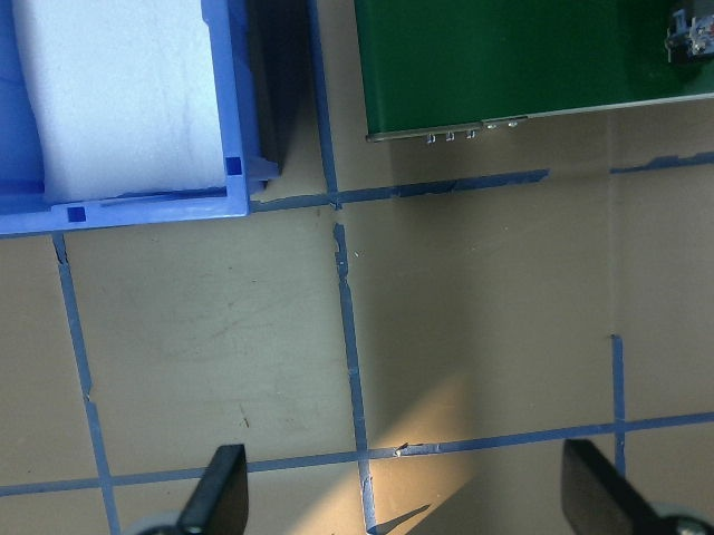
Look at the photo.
Operator: Let me know the depth of the blue bin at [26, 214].
Robot: 30.2 centimeters
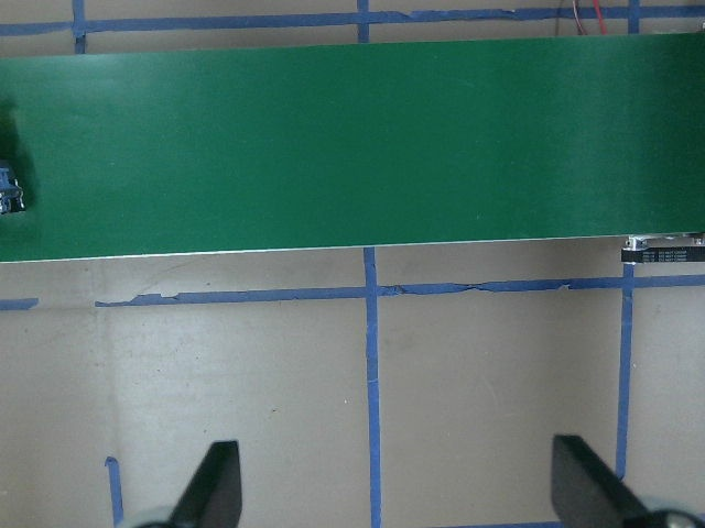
Operator: Let me know the depth of the green conveyor belt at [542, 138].
Robot: 38.9 centimeters
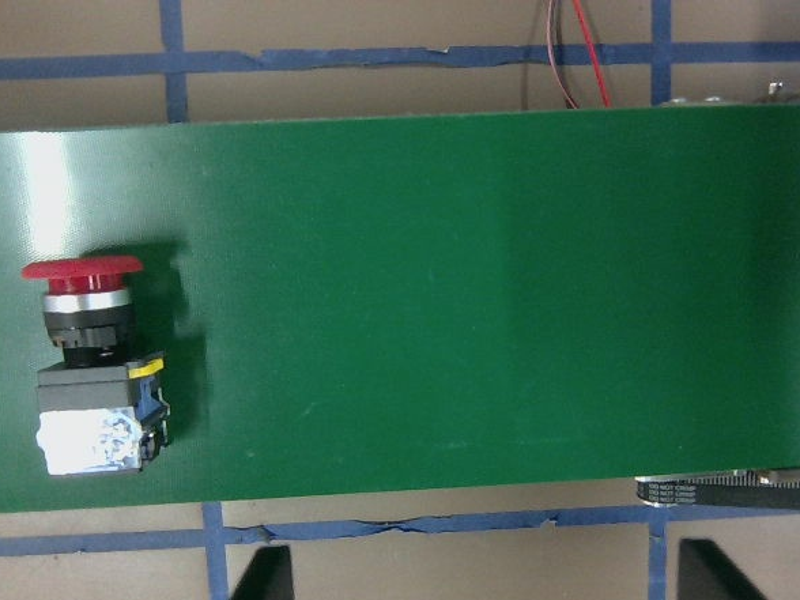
Operator: Let me know the depth of the red-capped button.
Robot: 23.4 centimeters
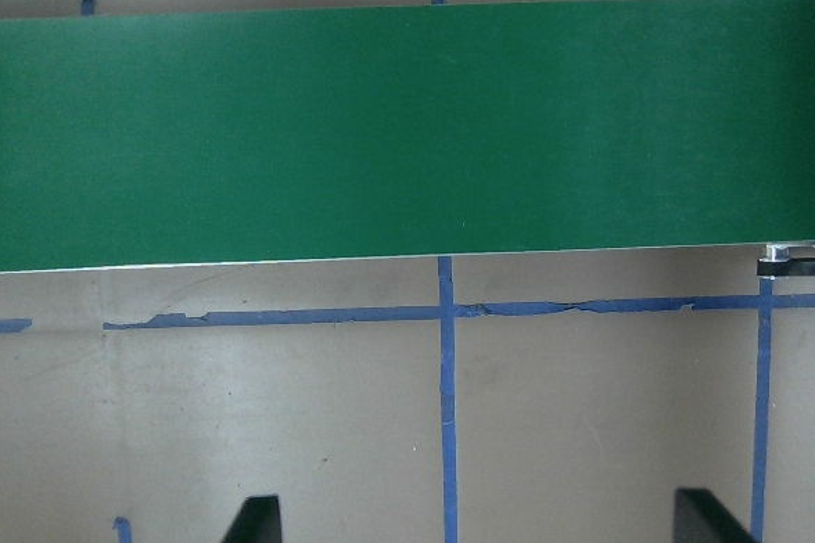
Operator: Let me know the depth of the green conveyor belt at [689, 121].
Robot: 39.6 centimeters
